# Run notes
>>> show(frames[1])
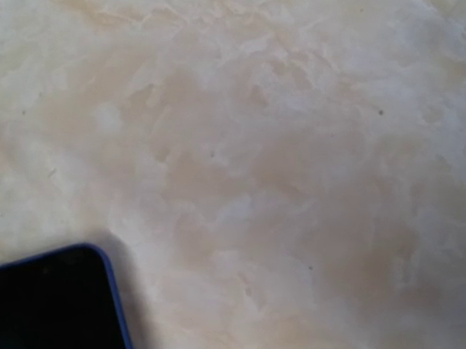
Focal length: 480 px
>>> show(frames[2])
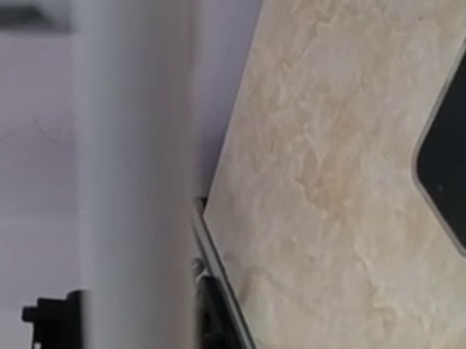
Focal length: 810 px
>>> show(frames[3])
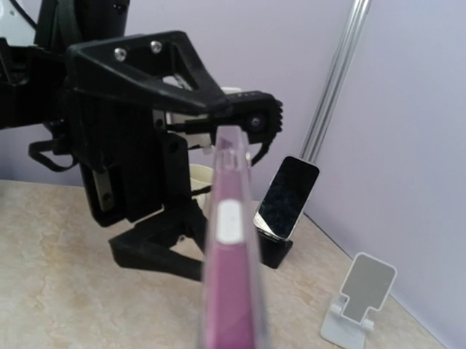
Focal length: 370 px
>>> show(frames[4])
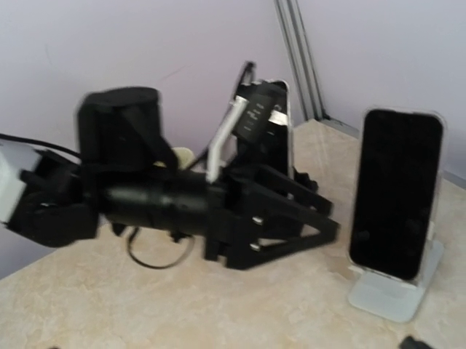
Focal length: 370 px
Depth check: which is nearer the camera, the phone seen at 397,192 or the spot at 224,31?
the phone seen at 397,192

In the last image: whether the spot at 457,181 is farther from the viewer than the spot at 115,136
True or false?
true

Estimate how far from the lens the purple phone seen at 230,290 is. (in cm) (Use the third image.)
6.1 centimetres

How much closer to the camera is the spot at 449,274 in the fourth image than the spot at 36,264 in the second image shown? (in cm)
45.7 centimetres

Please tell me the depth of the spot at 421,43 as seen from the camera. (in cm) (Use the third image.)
67.8 centimetres

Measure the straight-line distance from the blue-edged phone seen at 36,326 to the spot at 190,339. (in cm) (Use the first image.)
6.7 centimetres

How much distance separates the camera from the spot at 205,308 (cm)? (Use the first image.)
20.5 centimetres

